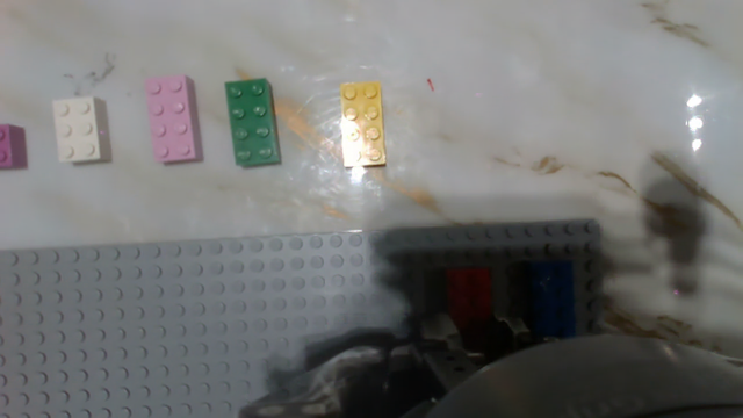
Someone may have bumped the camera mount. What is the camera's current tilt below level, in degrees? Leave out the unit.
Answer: 89
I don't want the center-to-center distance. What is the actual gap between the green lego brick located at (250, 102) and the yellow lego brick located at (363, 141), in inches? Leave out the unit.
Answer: 1
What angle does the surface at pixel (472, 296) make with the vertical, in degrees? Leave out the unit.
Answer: 88
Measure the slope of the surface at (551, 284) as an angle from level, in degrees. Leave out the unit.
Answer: 8
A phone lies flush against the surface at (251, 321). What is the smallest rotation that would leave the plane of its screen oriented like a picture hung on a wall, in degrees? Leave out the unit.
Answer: 89
